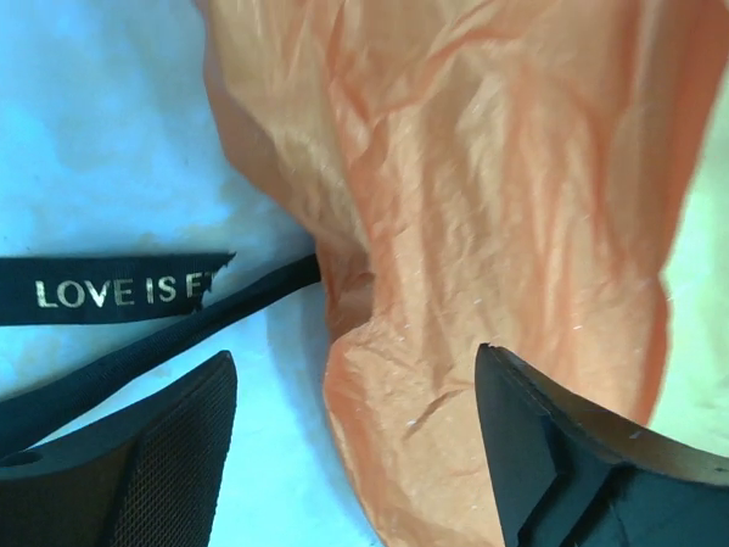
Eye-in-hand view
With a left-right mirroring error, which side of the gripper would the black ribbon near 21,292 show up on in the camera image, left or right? Right
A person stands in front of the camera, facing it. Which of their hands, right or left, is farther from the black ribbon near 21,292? Left
